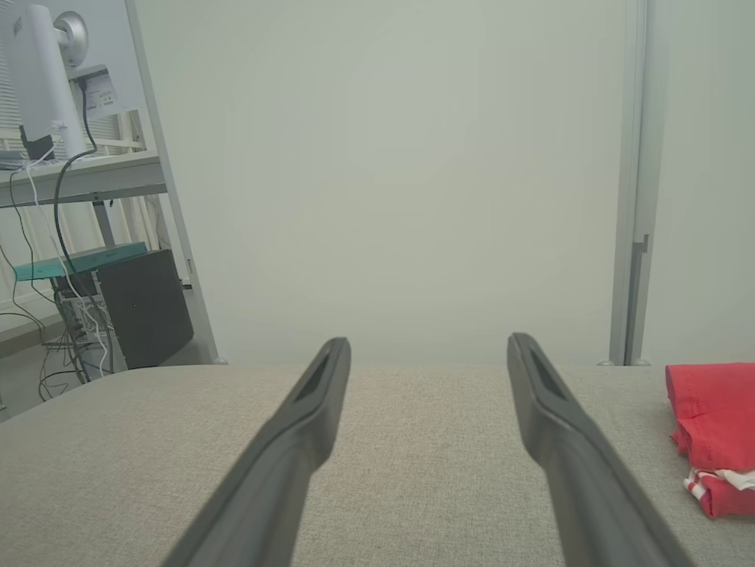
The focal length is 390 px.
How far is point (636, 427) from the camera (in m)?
0.382
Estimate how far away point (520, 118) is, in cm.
72.1
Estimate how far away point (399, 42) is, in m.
0.716
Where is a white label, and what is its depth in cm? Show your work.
Pixel: (101, 96)
Edges: (96, 76), (104, 115)
Apparent size = sqrt((104 - 96)**2 + (115 - 76)**2) = 40 px
Real size ~ 9.7 cm
Distance = focal length * real size / apparent size = 390 * 9.7 / 40 = 94.6 cm
